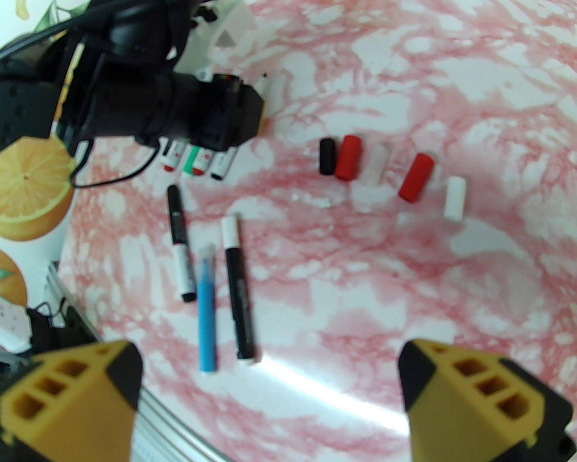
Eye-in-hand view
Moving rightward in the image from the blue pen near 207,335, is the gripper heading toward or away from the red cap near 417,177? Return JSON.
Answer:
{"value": "toward"}
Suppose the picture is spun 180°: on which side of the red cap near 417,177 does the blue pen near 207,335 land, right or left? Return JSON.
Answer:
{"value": "right"}
